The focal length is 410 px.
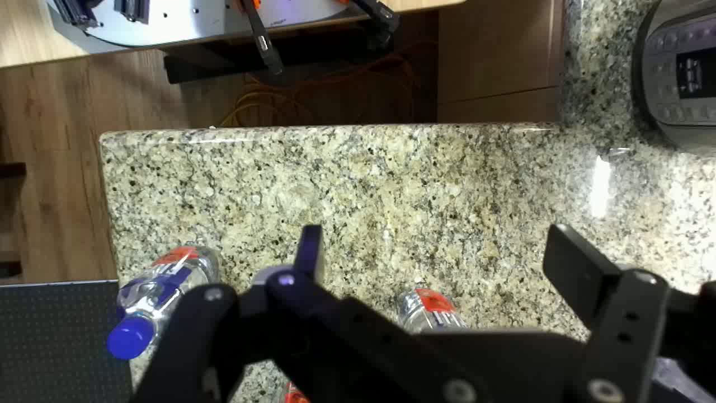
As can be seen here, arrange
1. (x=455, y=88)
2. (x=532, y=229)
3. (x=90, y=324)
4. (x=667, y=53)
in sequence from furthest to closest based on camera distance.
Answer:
(x=90, y=324)
(x=455, y=88)
(x=532, y=229)
(x=667, y=53)

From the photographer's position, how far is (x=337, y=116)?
1325 millimetres

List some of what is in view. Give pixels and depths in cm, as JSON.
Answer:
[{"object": "appliance", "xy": [679, 78], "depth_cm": 43.8}, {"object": "granite counter", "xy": [363, 184], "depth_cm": 50.9}, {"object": "bottle", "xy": [428, 308], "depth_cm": 47.1}]

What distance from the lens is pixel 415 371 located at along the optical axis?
74 mm

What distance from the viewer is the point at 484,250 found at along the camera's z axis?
538 mm

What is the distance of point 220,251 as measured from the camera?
0.51 m

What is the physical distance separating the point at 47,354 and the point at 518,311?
158.4 centimetres

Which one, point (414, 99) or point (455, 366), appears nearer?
point (455, 366)

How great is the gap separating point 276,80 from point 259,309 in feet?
4.16

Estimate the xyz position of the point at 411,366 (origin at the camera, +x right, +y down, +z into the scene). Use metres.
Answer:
(0.009, 0.030, 0.076)

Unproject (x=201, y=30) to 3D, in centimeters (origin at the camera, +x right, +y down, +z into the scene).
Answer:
(-17.9, -19.4, 46.2)

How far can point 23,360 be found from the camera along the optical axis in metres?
1.40

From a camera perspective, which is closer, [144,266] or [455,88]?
[144,266]

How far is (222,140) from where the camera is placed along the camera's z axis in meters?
0.49

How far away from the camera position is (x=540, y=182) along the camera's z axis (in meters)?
0.53

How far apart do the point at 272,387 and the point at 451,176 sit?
367 mm

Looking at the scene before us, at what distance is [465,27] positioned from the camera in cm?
97.9

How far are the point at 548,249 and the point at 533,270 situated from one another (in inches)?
16.77
